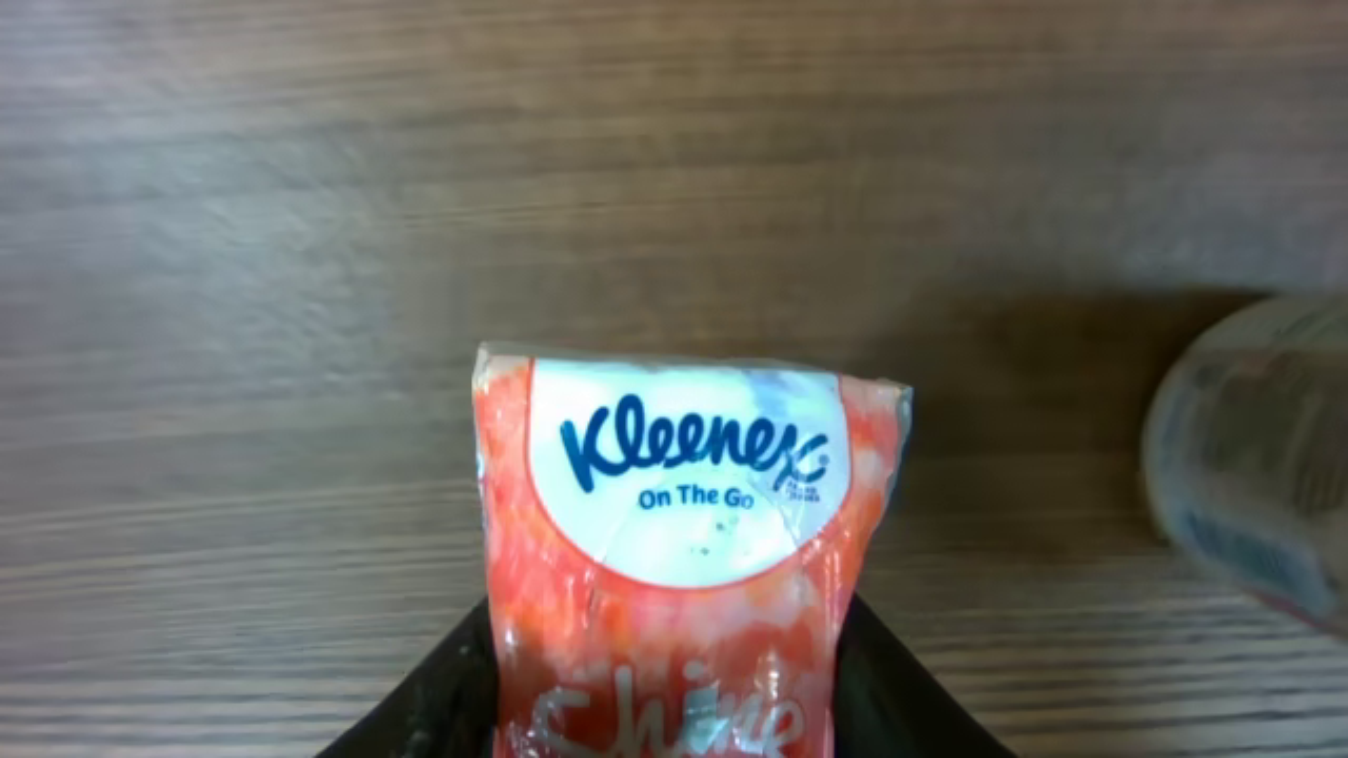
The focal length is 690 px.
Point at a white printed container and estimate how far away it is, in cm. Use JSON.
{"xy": [1247, 422], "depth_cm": 12.2}
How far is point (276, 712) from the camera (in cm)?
15.9
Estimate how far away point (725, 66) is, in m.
0.14
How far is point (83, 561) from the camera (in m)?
0.15
